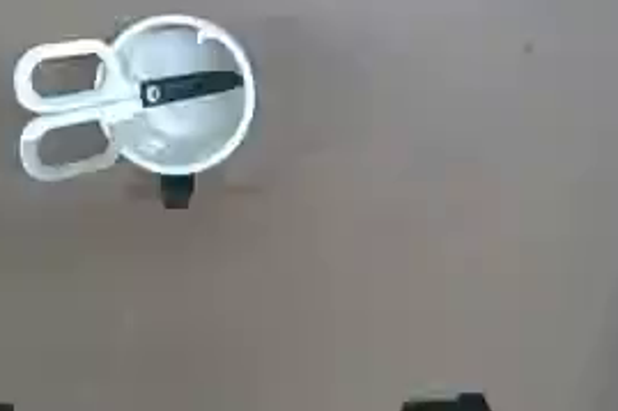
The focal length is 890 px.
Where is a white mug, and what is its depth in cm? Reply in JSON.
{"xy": [182, 138], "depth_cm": 59.1}
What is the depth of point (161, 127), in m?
0.601
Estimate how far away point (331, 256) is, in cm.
63.3
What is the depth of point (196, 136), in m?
0.589
